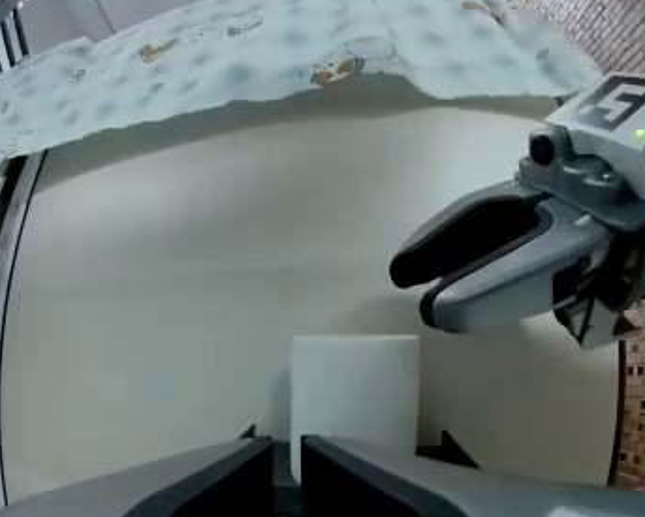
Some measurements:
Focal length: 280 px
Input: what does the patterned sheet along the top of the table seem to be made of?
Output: it seems to be made of soft fabric.
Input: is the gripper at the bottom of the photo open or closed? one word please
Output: open
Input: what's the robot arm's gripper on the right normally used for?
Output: it's normally used for grabbing and holding things.
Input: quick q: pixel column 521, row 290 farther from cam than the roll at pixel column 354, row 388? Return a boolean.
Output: False
